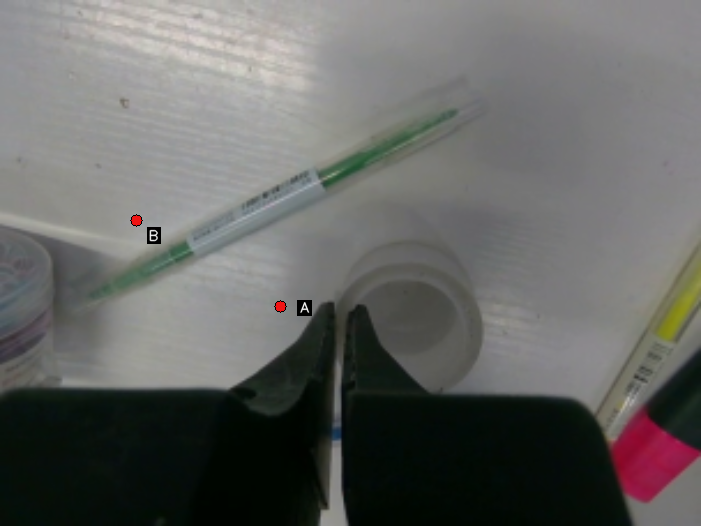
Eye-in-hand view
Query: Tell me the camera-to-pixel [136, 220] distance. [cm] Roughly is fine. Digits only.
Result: 14
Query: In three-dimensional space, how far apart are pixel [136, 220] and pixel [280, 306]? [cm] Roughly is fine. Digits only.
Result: 6
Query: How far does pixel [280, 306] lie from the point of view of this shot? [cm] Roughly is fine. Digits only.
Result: 16
